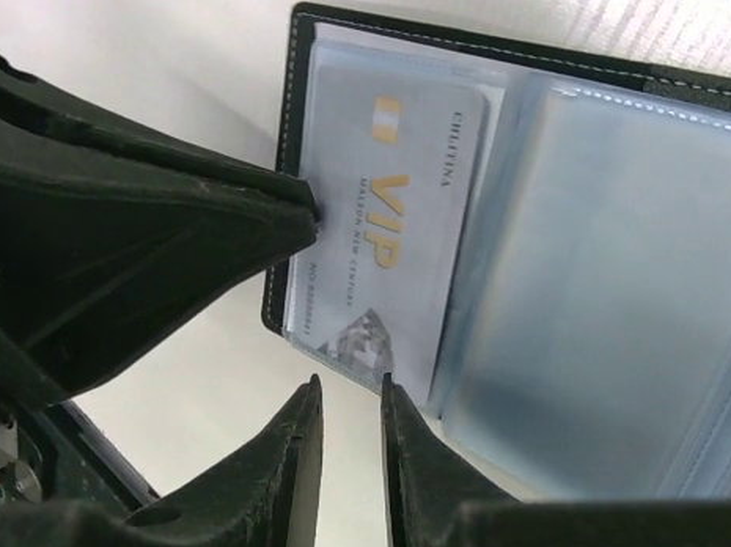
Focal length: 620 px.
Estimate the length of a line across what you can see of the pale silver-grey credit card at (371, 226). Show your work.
Actual size: about 9.0 cm
Endpoints: (342, 370), (402, 76)
Size in the image = sqrt((402 - 342)^2 + (370 - 76)^2) = 300 px
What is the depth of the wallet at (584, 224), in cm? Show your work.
Actual size: about 10.6 cm
Endpoints: (537, 486), (614, 59)
Size in the image = sqrt((614 - 537)^2 + (486 - 59)^2) = 434 px
Depth = focal length * actual size / size in the image = 620 * 10.6 / 434 = 15.1 cm
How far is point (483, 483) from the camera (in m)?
0.087
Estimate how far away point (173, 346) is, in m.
0.260
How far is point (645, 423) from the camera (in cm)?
14.4
